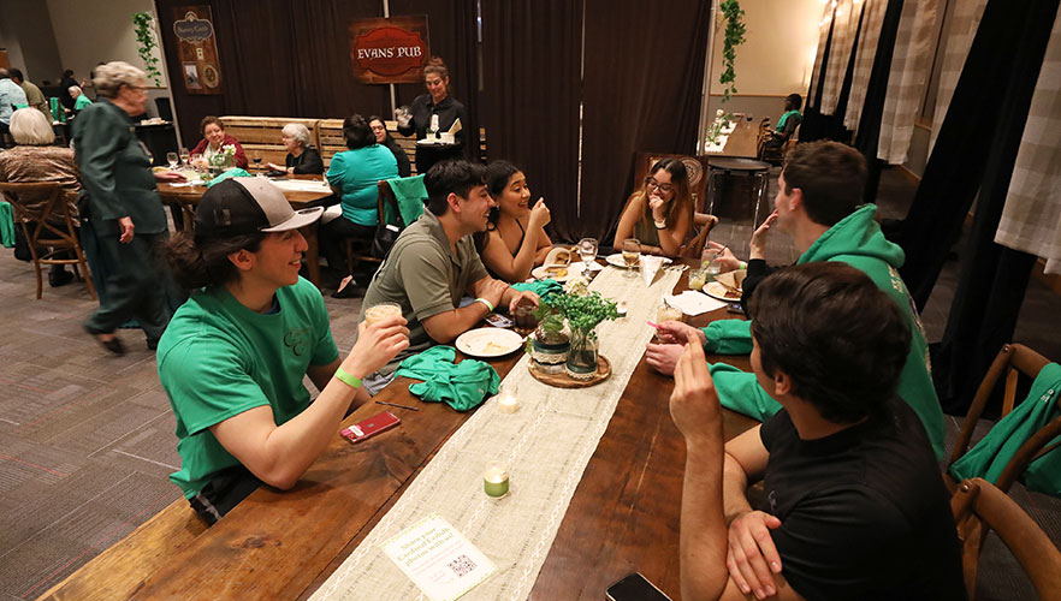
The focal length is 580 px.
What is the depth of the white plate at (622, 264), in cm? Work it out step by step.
Opposite edges: (605, 260), (672, 260)
Actual span ≈ 34.5 cm
Span in pixels = 672 - 605 = 67 px
Distance from the camera = focal length × actual span / span in pixels = 580 × 34.5 / 67 = 298.7 cm
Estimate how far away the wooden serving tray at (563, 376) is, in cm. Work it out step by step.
Opposite edges: (528, 372), (612, 367)
Actual span ≈ 25.6 cm
Span in pixels = √((612 - 528)² + (372 - 367)²) = 84 px
Distance from the camera = focal length × actual span / span in pixels = 580 × 25.6 / 84 = 176.8 cm
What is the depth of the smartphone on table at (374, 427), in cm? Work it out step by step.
Opposite edges: (343, 438), (396, 416)
Actual span ≈ 15.0 cm
Span in pixels = √((396 - 343)² + (438 - 416)²) = 57 px
Distance from the camera = focal length × actual span / span in pixels = 580 × 15.0 / 57 = 152.6 cm
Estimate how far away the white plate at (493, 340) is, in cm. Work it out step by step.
Opposite edges: (454, 342), (524, 342)
Actual span ≈ 24.0 cm
Span in pixels = 524 - 454 = 70 px
Distance from the camera = focal length × actual span / span in pixels = 580 × 24.0 / 70 = 198.9 cm
